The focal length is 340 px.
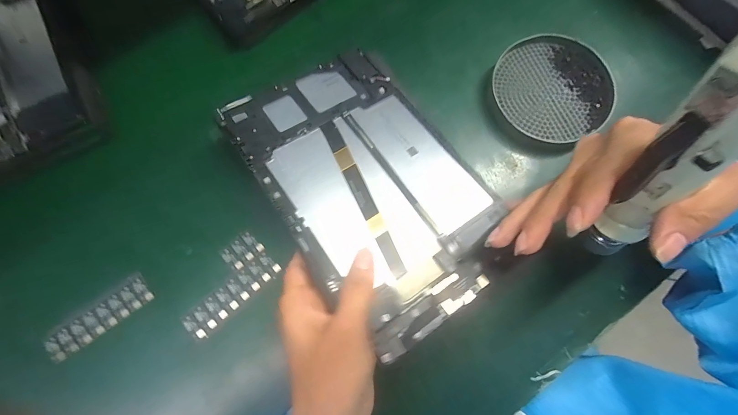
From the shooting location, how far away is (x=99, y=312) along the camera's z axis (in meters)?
0.30

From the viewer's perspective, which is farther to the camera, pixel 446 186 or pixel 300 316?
pixel 446 186

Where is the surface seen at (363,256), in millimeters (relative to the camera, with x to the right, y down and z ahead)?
(-4, 34, 238)

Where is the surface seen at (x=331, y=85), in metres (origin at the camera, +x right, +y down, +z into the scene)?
(-0.034, -0.111, 0.313)

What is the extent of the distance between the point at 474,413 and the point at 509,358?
0.176 ft

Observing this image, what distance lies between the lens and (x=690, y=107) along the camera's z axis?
14.7 cm

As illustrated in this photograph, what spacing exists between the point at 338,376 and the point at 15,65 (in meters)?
0.43

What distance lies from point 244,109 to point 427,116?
0.18m

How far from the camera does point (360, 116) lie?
29.7 centimetres

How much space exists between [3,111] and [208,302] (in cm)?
26.9

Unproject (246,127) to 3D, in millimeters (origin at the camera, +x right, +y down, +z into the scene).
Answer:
(-102, -66, 285)

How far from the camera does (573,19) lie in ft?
1.22

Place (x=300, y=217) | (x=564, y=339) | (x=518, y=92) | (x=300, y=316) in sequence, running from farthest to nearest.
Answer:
1. (x=518, y=92)
2. (x=564, y=339)
3. (x=300, y=217)
4. (x=300, y=316)

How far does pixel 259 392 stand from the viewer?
0.29 meters

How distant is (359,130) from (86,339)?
0.30 m

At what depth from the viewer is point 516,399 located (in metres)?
0.28

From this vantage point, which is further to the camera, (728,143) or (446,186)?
(446,186)

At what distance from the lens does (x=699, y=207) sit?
6.97 inches

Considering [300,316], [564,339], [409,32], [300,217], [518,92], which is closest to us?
[300,316]

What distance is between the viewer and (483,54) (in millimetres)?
363

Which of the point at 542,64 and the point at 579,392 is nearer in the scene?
the point at 579,392

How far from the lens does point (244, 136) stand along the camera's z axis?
28.1 centimetres

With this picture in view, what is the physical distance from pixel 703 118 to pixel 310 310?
0.22m
